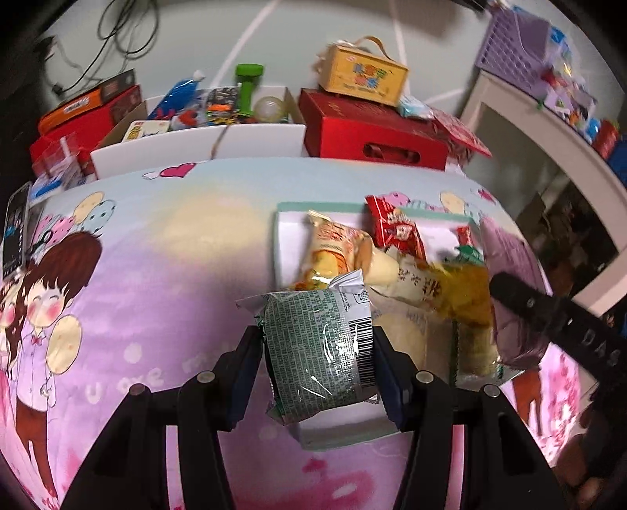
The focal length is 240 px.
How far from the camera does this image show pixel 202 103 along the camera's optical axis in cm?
45.4

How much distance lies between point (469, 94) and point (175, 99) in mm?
930

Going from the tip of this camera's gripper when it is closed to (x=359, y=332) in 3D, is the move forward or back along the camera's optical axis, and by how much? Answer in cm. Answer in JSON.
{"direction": "back", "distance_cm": 3.1}

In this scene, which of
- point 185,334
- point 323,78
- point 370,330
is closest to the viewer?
point 370,330

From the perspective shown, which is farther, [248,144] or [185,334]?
[248,144]

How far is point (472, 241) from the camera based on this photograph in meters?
0.293

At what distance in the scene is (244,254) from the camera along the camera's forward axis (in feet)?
0.774

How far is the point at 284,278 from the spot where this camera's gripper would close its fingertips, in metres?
0.102

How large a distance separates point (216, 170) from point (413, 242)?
28.1cm

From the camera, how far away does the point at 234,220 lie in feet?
0.848

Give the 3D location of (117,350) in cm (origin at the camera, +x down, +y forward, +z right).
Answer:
(7.2, 15.3, -17.4)

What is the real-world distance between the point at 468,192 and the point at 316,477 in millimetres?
511

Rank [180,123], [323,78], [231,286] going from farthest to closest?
[323,78] > [180,123] > [231,286]

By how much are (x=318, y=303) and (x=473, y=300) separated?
162 mm

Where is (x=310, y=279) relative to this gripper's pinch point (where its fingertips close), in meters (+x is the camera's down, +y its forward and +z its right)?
(-0.027, 0.065, -0.001)

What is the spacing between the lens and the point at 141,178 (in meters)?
0.277

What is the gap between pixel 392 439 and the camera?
0.511 feet

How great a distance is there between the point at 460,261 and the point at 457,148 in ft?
1.711

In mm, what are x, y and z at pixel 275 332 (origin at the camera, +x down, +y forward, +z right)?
(26, 97, -15)

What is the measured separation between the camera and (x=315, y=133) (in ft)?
1.394

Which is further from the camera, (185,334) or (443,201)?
(443,201)

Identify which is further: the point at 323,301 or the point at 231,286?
the point at 231,286

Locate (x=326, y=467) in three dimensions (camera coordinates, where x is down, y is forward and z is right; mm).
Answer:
(150, 138, 11)

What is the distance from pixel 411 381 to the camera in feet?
0.226

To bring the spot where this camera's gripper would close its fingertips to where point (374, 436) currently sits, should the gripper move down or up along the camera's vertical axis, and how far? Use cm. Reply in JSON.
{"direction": "down", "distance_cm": 8.5}

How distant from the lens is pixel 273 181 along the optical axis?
0.312 meters

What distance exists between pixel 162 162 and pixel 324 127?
0.975 ft
